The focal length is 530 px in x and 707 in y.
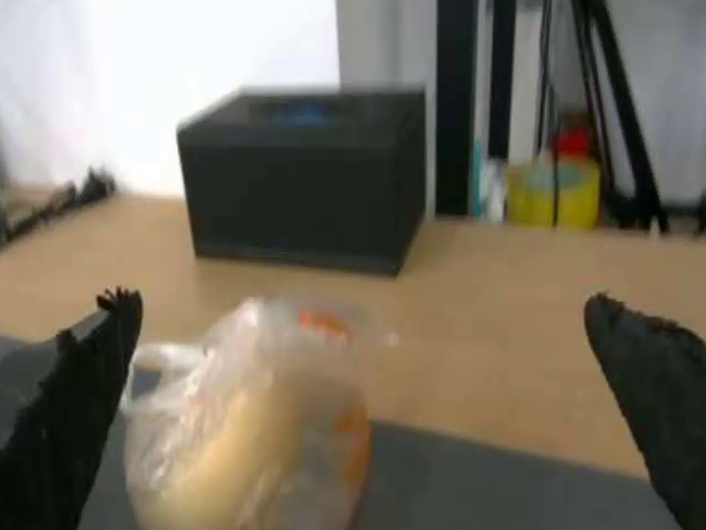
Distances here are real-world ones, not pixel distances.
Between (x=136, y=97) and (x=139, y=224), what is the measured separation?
0.418 feet

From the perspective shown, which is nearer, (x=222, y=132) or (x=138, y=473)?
(x=138, y=473)

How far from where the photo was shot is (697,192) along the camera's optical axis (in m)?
2.487

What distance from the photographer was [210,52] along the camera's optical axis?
580mm

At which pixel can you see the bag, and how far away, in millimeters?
(251, 457), 214 millimeters

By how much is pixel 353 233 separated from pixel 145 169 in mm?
346

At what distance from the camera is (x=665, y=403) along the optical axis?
0.098 meters

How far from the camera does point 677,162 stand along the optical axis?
248.2 centimetres

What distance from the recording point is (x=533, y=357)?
1.168 ft

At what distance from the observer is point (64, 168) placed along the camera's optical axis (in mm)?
709

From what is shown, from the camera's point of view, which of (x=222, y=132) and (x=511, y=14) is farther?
(x=511, y=14)

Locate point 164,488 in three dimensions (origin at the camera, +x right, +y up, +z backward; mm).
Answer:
(-80, -71, -216)

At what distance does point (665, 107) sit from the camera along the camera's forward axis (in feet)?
7.989

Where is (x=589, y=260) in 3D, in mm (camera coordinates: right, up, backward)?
(193, 2, -451)

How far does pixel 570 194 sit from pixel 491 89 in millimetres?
423

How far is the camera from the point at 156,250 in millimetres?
529

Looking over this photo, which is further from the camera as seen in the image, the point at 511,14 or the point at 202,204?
the point at 511,14

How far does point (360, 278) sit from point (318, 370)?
23.2 cm
